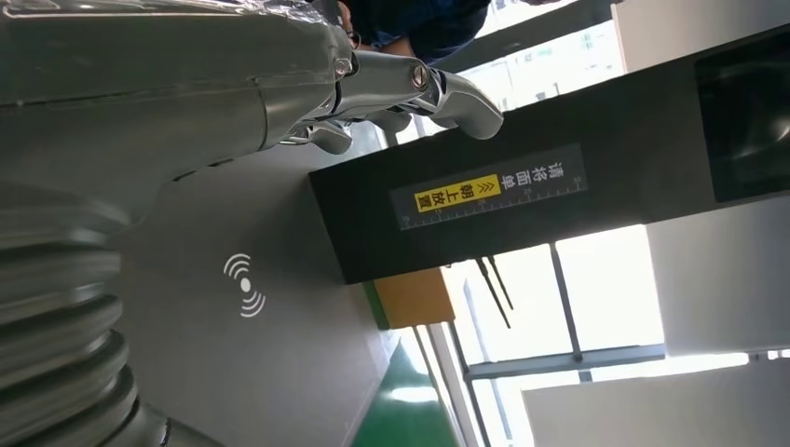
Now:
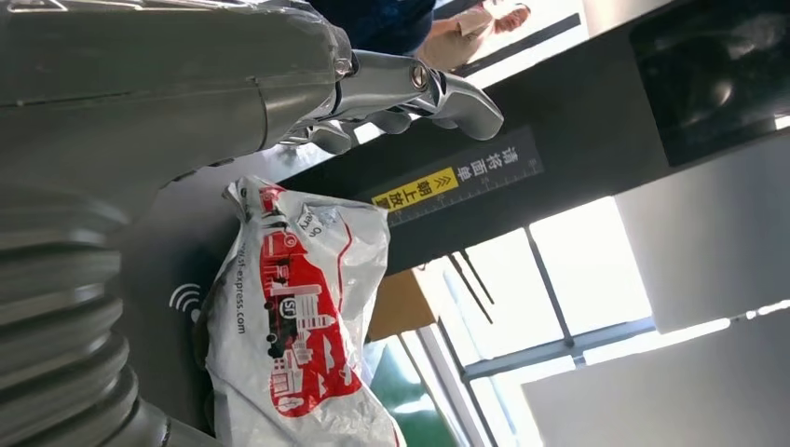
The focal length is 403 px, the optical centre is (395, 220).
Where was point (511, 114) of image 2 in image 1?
[563, 129]
